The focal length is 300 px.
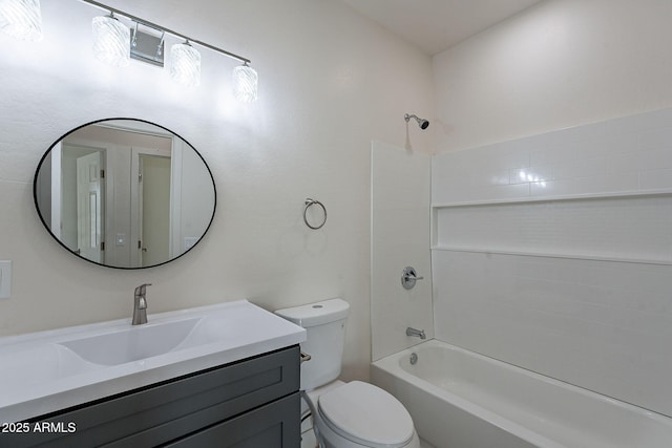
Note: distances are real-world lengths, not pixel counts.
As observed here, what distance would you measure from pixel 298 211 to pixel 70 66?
1.11 metres

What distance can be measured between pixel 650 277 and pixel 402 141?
163 centimetres

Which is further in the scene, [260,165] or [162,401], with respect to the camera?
[260,165]

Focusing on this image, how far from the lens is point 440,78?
2.53 m

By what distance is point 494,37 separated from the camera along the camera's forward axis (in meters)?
2.19

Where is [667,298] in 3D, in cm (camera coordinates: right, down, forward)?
(166, 37, 150)

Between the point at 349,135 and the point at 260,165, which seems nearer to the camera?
the point at 260,165

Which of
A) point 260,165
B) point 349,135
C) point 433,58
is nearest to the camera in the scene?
point 260,165

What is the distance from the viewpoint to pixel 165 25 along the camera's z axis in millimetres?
1303

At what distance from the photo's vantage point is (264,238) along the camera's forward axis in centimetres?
159

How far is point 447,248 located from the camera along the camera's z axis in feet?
7.85

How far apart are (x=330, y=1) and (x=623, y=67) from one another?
1.74 meters

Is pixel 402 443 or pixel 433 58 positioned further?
pixel 433 58

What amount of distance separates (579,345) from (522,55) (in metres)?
1.91

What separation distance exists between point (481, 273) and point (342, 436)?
59.1 inches

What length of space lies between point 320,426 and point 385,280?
1035mm

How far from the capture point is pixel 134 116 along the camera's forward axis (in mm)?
1226

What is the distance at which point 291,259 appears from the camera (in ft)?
5.55

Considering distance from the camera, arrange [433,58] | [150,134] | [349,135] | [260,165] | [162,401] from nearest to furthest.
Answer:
1. [162,401]
2. [150,134]
3. [260,165]
4. [349,135]
5. [433,58]

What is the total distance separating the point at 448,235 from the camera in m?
2.43

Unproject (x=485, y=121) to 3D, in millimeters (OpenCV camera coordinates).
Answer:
(1123, -772, 2242)

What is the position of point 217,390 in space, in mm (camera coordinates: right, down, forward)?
(-353, 499, 894)

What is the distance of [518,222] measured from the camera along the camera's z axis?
2.03 m
